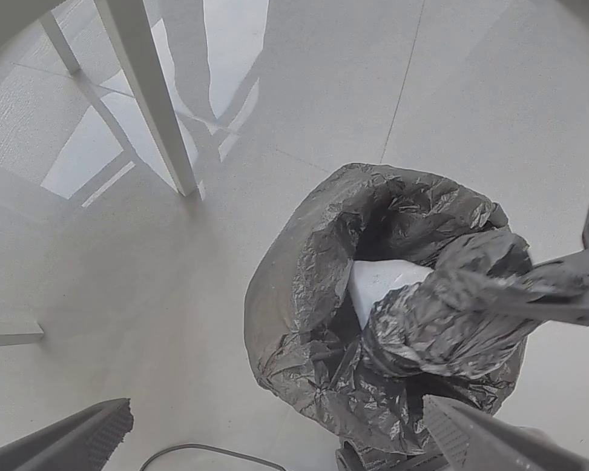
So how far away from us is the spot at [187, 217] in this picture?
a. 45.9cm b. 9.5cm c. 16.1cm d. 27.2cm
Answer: a
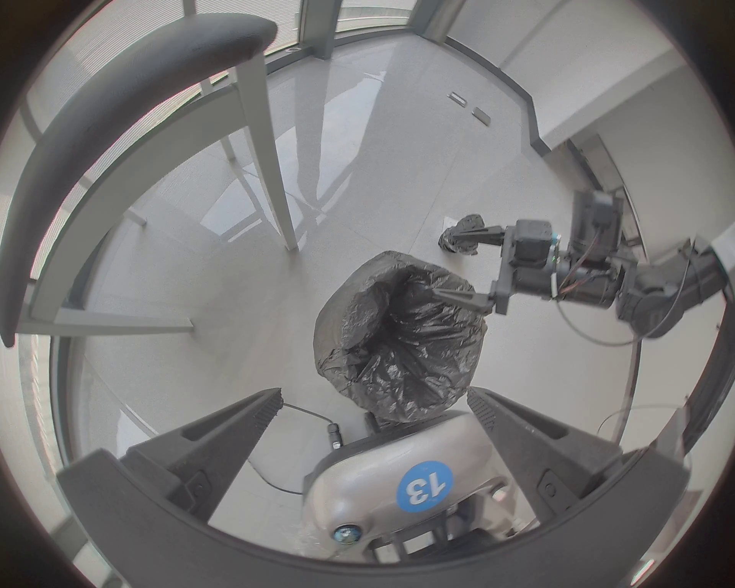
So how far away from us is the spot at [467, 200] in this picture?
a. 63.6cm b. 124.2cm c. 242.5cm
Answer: a
